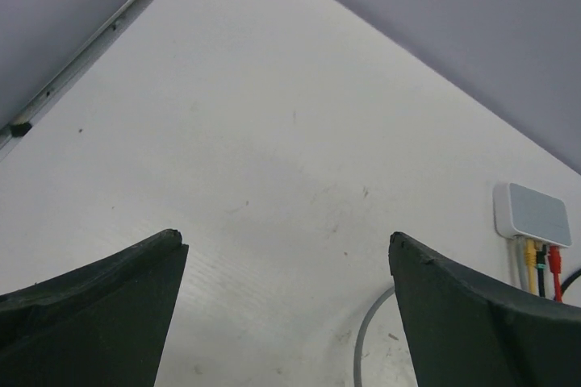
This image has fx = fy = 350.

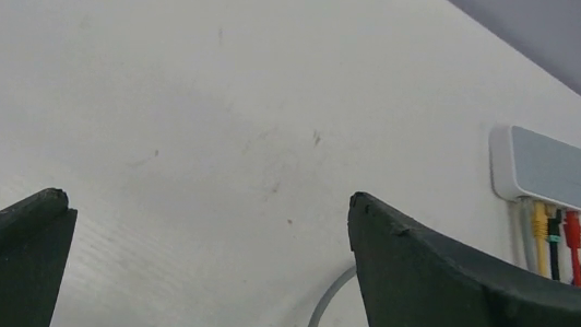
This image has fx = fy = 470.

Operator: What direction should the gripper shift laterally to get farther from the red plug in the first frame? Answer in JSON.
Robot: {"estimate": "left"}
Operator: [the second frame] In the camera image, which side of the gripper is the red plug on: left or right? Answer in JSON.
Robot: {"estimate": "right"}
